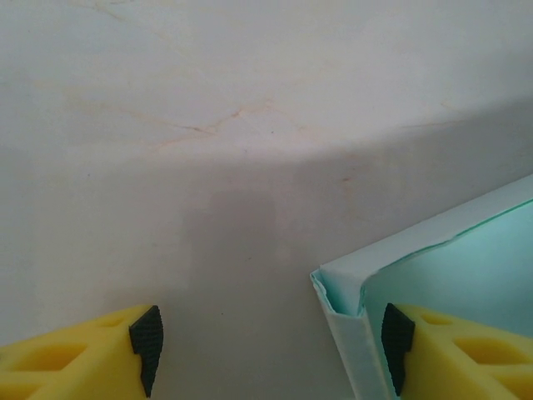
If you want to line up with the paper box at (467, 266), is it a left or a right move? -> right
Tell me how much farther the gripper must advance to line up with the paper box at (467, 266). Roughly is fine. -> around 0.02 m
